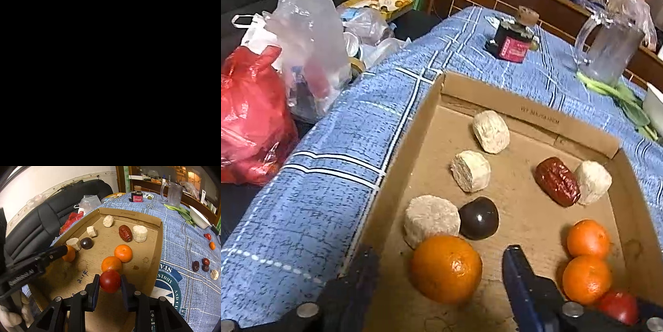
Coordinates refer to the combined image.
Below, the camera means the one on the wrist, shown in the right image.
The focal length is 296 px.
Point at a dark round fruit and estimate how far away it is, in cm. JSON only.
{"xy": [479, 217], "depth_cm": 17.7}
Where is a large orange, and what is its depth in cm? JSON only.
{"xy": [447, 269], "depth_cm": 13.3}
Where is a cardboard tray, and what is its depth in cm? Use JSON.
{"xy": [538, 118], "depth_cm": 27.5}
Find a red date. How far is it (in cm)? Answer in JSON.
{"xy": [557, 182], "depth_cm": 22.6}
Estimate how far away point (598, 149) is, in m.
0.279
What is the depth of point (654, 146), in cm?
36.5
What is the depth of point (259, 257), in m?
0.133
